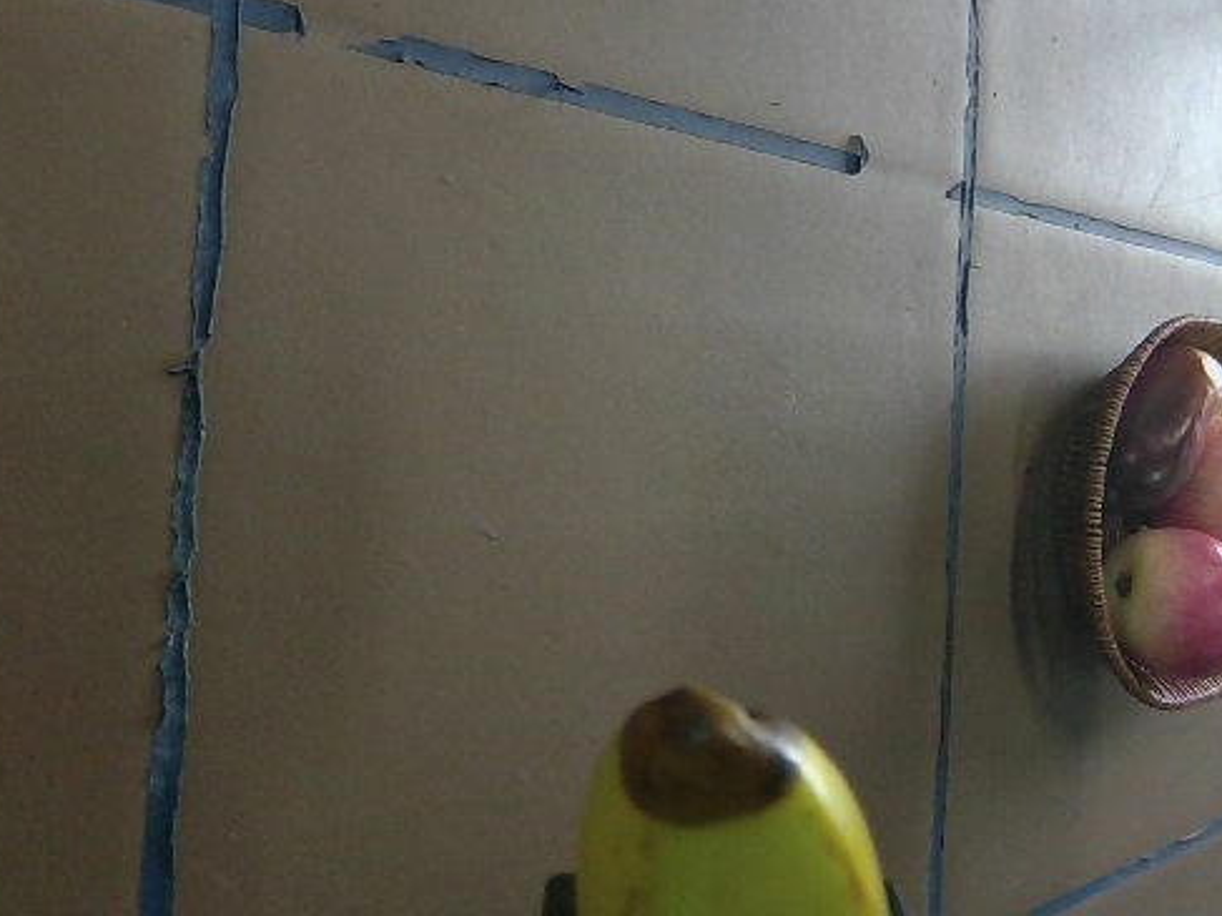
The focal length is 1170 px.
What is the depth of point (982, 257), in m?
0.619
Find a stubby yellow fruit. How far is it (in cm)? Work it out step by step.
Location: (721, 814)
Opposite edges: (588, 801), (854, 801)
Span in pixels = 854 − 588 = 266 px
True span ≈ 3.4 cm
Distance = focal length × true span / span in pixels = 1170 × 3.4 / 266 = 15.0 cm
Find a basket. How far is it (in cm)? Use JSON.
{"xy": [1087, 533], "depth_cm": 61.6}
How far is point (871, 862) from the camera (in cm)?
14.8
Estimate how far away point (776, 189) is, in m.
0.514
